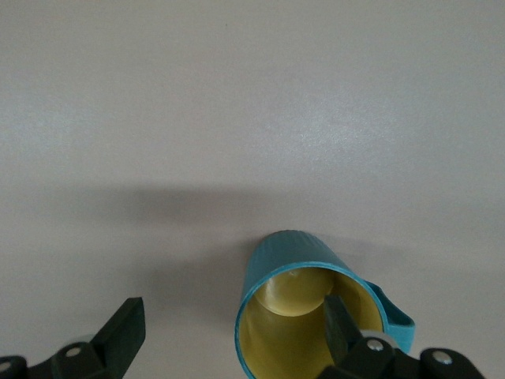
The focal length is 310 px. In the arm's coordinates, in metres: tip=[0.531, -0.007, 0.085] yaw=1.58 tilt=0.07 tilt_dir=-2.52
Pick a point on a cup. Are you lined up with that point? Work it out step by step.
Cup: at (282, 331)
Where the gripper would land: (236, 293)
Offset right in the picture ≈ 0.031 m
Offset up in the picture ≈ -0.053 m
Picture right, in the arm's axes = (cos(yaw), sin(yaw)) = (cos(1.58), sin(1.58)) = (-0.009, 1.000)
Picture up, in the arm's axes = (-sin(yaw), cos(yaw)) = (-1.000, -0.009)
Move = offset right × picture right + offset up × picture up = 0.031 × (-0.009, 1.000) + (-0.053) × (-1.000, -0.009) = (0.053, 0.031) m
Target = tip + move = (0.531, -0.007) + (0.053, 0.031) = (0.584, 0.024) m
Distance to move = √(0.053² + 0.031²) = 0.061 m
Lined up (within 0.02 m)? 0.061 ≥ 0.02, so no
